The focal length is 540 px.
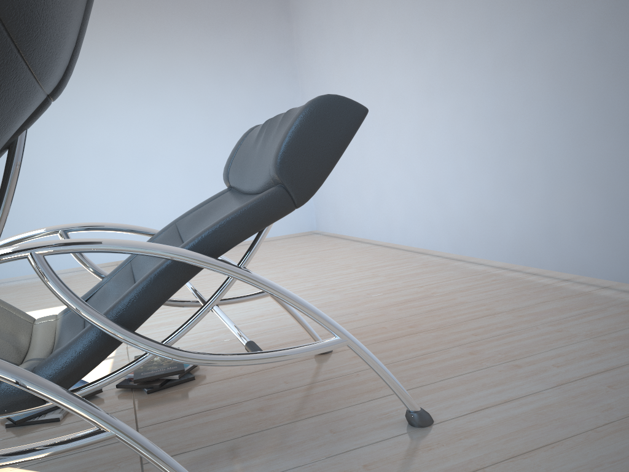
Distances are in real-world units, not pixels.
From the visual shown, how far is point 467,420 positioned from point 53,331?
130cm

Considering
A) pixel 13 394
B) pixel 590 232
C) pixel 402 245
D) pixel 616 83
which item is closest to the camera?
pixel 13 394

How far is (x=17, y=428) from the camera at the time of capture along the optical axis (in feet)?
6.14

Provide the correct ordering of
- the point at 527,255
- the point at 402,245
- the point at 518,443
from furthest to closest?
the point at 402,245
the point at 527,255
the point at 518,443

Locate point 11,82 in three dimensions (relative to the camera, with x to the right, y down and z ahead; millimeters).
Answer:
(-324, -165, 583)

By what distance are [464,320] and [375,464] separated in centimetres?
125

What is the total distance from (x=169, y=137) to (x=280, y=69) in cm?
151

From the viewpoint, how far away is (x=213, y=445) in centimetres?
159

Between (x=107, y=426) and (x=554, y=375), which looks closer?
(x=107, y=426)

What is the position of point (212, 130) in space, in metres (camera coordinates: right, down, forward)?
(-1.14, -1.18, 6.10)

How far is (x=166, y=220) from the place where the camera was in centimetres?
599

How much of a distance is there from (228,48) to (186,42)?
47 cm

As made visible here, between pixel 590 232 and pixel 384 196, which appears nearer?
pixel 590 232

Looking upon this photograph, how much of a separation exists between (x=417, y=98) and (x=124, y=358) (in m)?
2.82

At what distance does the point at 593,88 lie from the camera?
267cm

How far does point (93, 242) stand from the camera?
1.22m

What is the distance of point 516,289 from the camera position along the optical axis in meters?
2.93

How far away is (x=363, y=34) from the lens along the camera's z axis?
477 cm

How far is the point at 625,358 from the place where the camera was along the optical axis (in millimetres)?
1866

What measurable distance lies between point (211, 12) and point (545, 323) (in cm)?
511

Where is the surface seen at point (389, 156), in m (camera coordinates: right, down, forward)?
(0.64, -0.68, 4.67)

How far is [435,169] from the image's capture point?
4044mm

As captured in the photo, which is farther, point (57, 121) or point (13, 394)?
point (57, 121)
